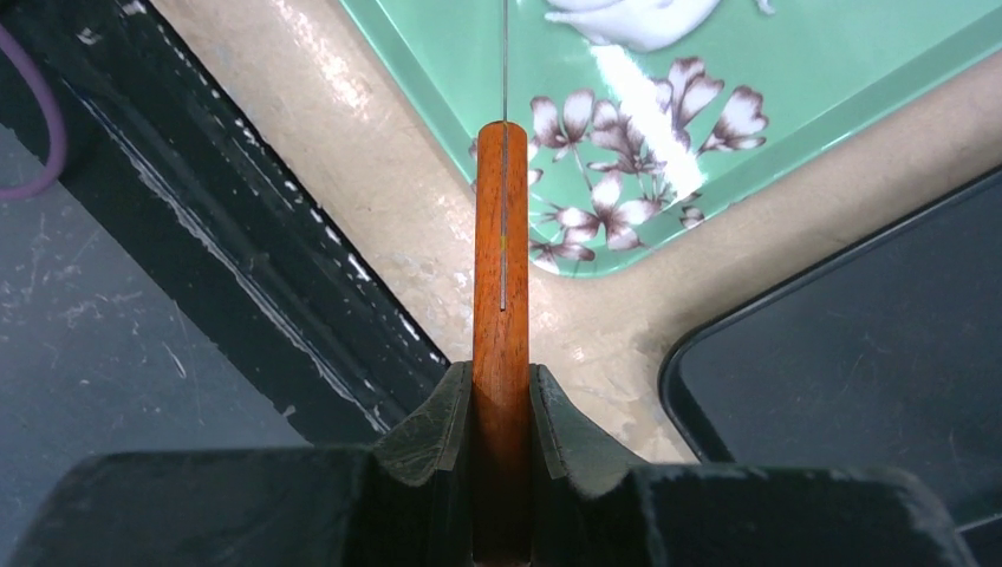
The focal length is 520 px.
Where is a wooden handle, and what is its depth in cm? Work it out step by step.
Position in the image: (499, 448)
Edges: (473, 343), (527, 342)
Size in pixels = sqrt((527 - 473)^2 + (343 - 342)^2) = 54 px
Actual size: about 1.3 cm
Distance = focal length * actual size / size in pixels = 520 * 1.3 / 54 = 12.5 cm
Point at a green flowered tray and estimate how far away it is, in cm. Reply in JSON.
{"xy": [680, 97], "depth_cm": 24.4}
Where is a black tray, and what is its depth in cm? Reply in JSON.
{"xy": [844, 375], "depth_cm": 29.1}
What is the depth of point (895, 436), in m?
0.303
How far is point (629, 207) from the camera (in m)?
0.266
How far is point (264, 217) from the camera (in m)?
0.287
